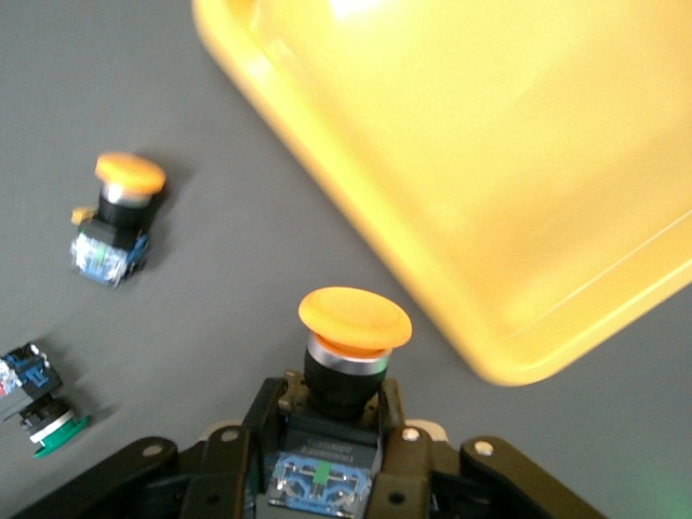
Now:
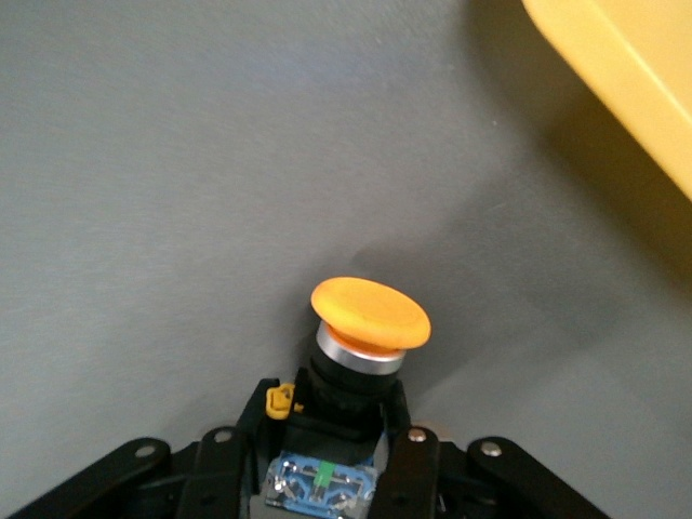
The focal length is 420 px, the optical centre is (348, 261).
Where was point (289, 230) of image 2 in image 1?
[104, 132]
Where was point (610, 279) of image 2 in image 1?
[293, 194]
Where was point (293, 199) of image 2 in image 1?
[107, 114]
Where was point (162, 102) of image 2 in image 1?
[33, 44]
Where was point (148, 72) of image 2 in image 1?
[26, 25]
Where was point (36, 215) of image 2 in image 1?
out of view
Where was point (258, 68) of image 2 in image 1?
[90, 35]
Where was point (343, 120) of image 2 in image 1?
[137, 73]
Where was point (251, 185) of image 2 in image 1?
[83, 102]
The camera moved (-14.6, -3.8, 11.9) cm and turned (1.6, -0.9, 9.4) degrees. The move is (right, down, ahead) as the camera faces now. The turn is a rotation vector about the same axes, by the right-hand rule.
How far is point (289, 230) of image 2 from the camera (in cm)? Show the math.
Same point in image 1: (104, 132)
Lens distortion: small
Without the rotation = (104, 132) rotated by (-1.6, 0.9, -9.4) degrees = (98, 186)
Disparity in x = 98 − 289 = -191 px
Pixels from centre = 98 − 348 = -250 px
Depth = (focal length × move right − pixels from centre × move ahead) / disparity = (420 × (-14.6) − (-250) × 11.9) / (-191) = (-6132 − (-2975)) / (-191) = -3157 / (-191) = 16.5 cm
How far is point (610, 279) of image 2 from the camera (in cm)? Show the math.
Same point in image 1: (293, 194)
Lens distortion: small
Without the rotation = (293, 194) rotated by (-1.6, 0.9, -9.4) degrees = (291, 215)
Disparity in x = 291 − 610 = -319 px
Pixels from centre = 291 − 348 = -57 px
Depth = (focal length × move right − pixels from centre × move ahead) / disparity = (420 × (-14.6) − (-57) × 11.9) / (-319) = (-6132 − (-678.3)) / (-319) = -5453.7 / (-319) = 17.1 cm
